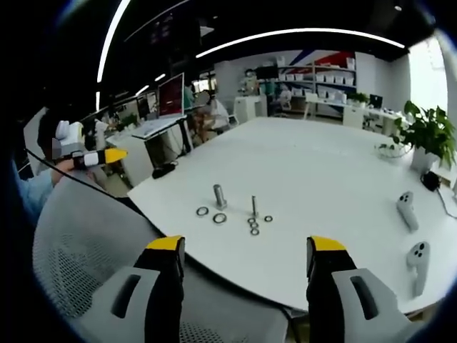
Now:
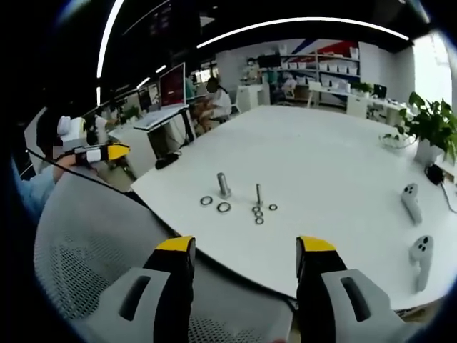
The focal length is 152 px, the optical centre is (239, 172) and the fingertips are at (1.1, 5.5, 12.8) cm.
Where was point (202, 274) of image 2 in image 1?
[196, 282]
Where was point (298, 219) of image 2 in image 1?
[293, 229]
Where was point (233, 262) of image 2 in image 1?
[228, 272]
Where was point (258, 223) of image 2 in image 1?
[253, 234]
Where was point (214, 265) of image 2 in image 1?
[209, 274]
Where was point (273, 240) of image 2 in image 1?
[268, 250]
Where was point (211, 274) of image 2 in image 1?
[206, 283]
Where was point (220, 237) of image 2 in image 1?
[215, 247]
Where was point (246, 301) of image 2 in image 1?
[241, 310]
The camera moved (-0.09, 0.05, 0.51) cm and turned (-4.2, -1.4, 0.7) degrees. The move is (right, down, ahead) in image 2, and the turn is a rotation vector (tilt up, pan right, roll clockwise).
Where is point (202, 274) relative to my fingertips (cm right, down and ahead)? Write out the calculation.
In image 1: (196, 282)
Lens distortion: too large to triangulate
Depth by eye: about 22.7 cm
Right of the camera: about -6.9 cm
Down from the camera: about 18.9 cm
Offset = (right, down, depth) - fingertips = (-6.9, 18.9, 22.7) - (1.1, 5.5, 12.8) = (-8.0, 13.4, 9.9) cm
Would the fingertips close on that exact spot? no
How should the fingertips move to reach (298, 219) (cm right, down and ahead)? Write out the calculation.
In image 1: (293, 229)
Lens distortion: small
Without the rotation = (293, 229) rotated by (4.2, 1.4, -0.7) degrees = (296, 216)
Shift in y = 216 - 219 = -3 px, too small to triangulate
Depth by eye: about 29.7 cm
Right of the camera: about 12.5 cm
Down from the camera: about 10.0 cm
Offset = (right, down, depth) - fingertips = (12.5, 10.0, 29.7) - (1.1, 5.5, 12.8) = (11.4, 4.5, 16.9) cm
Would the fingertips close on that exact spot? no
